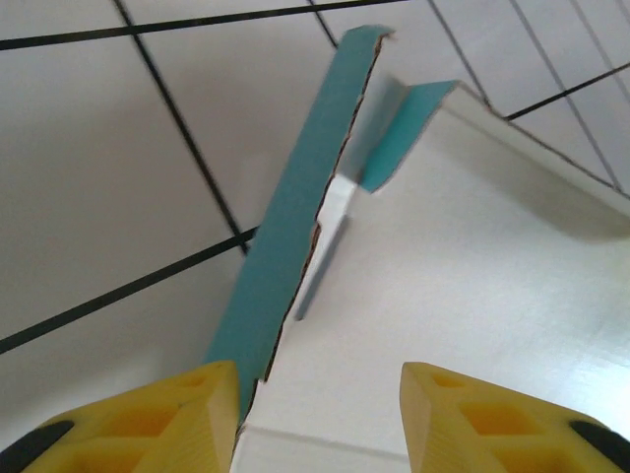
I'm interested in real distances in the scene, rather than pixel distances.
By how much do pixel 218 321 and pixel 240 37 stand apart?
0.439ft

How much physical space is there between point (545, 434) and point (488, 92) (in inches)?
10.06

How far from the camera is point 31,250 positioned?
0.418 feet

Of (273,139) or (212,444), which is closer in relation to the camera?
(212,444)

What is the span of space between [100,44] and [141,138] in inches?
1.68

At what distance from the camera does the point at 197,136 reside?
0.537 feet

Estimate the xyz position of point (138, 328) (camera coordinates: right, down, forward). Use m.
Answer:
(-0.061, 0.031, 0.135)

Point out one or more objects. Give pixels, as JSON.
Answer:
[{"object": "paper box", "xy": [493, 256]}]

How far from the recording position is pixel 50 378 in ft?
0.396

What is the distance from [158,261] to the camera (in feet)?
0.472

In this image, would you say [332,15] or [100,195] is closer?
[100,195]

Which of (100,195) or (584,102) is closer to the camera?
(100,195)

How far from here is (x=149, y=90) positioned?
6.28 inches

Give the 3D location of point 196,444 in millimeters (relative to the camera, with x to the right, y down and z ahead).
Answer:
(-19, 34, 64)

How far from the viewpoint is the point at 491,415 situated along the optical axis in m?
0.071

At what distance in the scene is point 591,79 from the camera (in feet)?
1.105

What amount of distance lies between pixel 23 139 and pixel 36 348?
0.072 meters

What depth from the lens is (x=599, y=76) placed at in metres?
0.349
